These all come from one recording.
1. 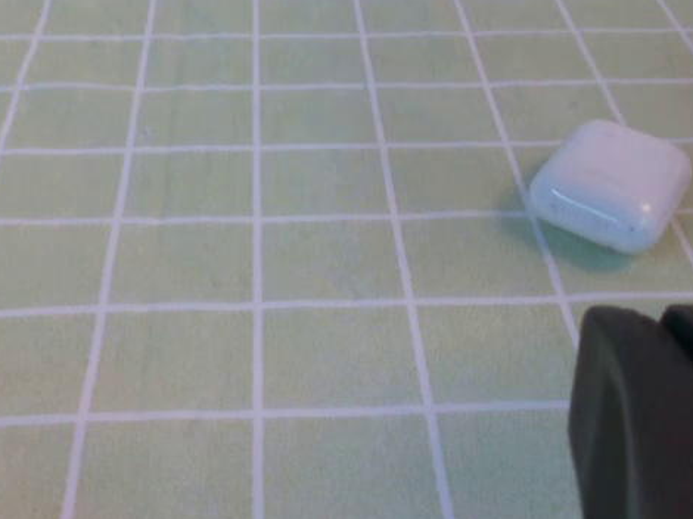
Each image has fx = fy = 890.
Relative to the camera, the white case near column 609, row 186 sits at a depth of 29 cm.
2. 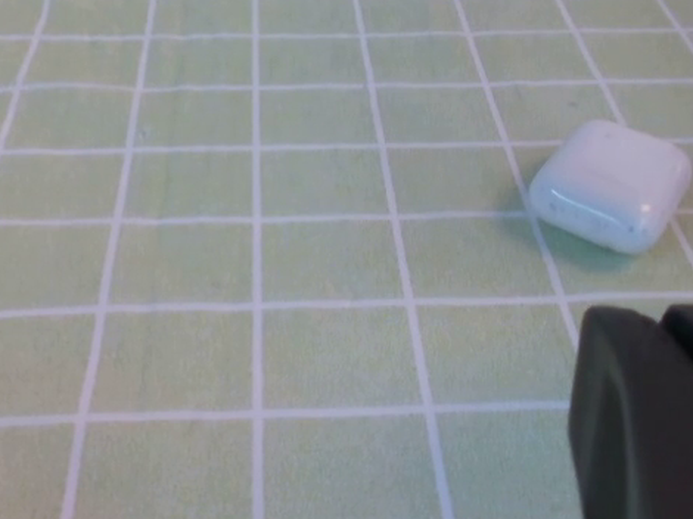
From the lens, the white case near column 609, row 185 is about 29 cm away.
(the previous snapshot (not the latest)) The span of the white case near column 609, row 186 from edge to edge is 4 cm.
